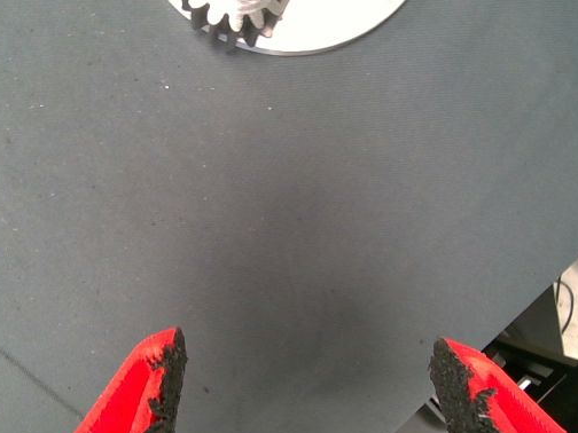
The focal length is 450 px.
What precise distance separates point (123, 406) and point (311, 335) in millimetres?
142

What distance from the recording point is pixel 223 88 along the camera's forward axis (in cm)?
19.1

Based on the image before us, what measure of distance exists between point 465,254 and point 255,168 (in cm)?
11.0

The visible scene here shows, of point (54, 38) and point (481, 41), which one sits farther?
point (481, 41)

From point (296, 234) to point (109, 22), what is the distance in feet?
0.38

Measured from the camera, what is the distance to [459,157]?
0.21 m

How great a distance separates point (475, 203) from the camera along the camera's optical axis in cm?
21.8

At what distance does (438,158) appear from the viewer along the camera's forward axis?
0.21 meters

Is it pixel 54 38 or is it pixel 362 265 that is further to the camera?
pixel 362 265

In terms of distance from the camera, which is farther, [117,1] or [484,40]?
[484,40]

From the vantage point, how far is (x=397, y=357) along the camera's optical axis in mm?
216

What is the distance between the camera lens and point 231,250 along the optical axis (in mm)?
197

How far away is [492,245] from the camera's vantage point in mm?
221

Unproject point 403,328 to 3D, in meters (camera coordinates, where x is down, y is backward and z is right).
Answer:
(0.054, -0.216, 0.055)

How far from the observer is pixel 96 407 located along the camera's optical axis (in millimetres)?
70

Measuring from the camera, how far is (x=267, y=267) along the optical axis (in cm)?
20.1

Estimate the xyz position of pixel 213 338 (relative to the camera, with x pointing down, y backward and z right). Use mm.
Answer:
(56, -198, -34)

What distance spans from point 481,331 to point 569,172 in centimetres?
9.0

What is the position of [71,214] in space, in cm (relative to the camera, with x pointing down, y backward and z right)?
(-0.1, -18.3, -9.1)

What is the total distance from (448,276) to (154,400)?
177 millimetres

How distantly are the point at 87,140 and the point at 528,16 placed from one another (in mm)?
206
